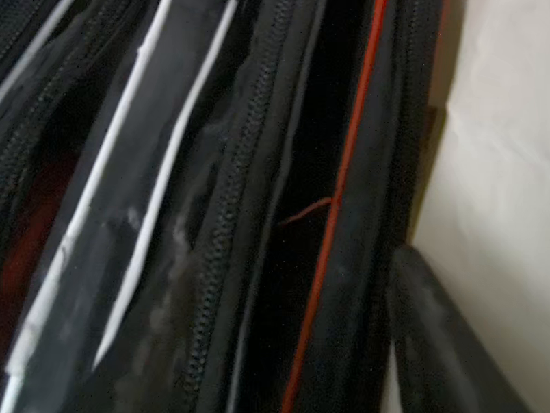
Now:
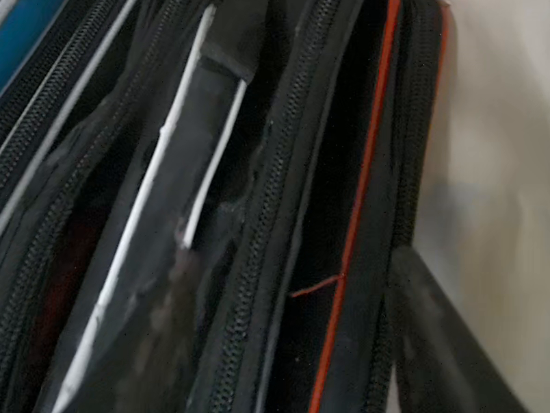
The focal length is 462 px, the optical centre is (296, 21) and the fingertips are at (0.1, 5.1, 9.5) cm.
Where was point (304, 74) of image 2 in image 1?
out of view
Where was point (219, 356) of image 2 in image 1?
[197, 287]
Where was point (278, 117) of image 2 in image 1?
[265, 24]
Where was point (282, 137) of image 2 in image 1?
[269, 44]
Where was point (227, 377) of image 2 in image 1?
[204, 308]
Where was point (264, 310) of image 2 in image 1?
[247, 235]
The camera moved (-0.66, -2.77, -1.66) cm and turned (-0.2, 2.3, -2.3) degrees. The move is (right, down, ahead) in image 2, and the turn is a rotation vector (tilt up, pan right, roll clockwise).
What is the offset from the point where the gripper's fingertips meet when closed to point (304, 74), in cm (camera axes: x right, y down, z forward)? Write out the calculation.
Match in image 1: out of view, so can't triangulate
Depth by eye ~ 15.9 cm
Right of the camera = (x - centre x) * depth / focal length = (304 - 296) * 15.9 / 462 = 0.3 cm
Down from the camera = (y - centre y) * depth / focal length = (74 - 21) * 15.9 / 462 = 1.8 cm
Offset = (right, down, depth) - fingertips = (0.3, 1.8, 15.9) - (0.1, 5.1, 9.5) = (0.2, -3.3, 6.4) cm
Is that point where the fingertips would close? no
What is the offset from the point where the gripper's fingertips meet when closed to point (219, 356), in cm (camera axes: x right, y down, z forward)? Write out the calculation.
Match in image 1: (197, 287)
Lens distortion: small, but non-square pixels can throw off triangulation
Depth by eye ~ 12.9 cm
Right of the camera ~ -2.1 cm
Down from the camera ~ 8.7 cm
Offset = (right, down, depth) - fingertips = (-2.1, 8.7, 12.9) - (0.1, 5.1, 9.5) = (-2.2, 3.6, 3.4) cm
Is that point where the fingertips would close? no
